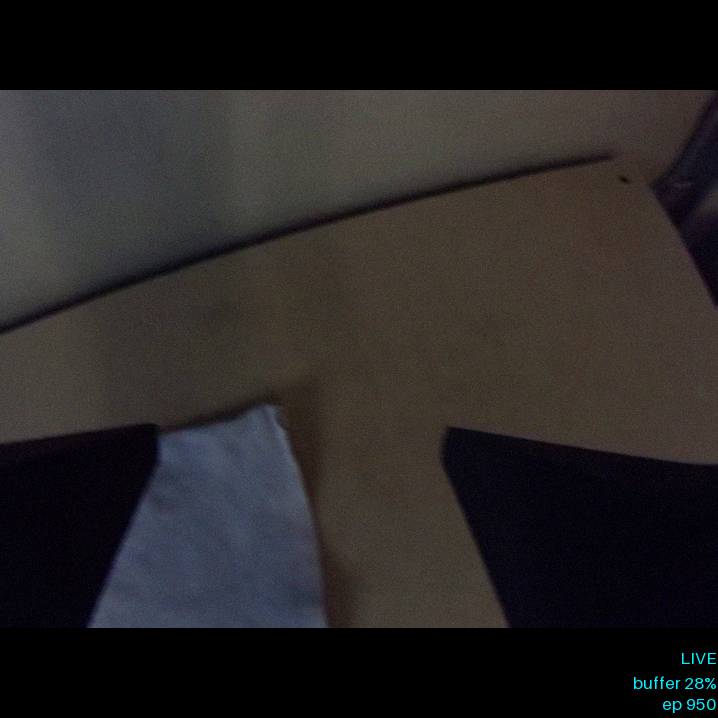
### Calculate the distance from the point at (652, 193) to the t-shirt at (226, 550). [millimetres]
360 mm.

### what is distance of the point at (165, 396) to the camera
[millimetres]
239 mm.

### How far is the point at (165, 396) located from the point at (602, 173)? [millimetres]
324 mm.

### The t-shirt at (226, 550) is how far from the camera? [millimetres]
212 mm.

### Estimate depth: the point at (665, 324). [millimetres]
238 mm.

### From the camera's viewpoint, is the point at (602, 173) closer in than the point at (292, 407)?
No.

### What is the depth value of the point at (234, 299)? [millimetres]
255 mm.

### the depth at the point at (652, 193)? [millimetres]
267 mm.

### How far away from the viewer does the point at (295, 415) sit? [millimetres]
234 mm.

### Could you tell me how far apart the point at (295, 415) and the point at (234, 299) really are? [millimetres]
78 mm.

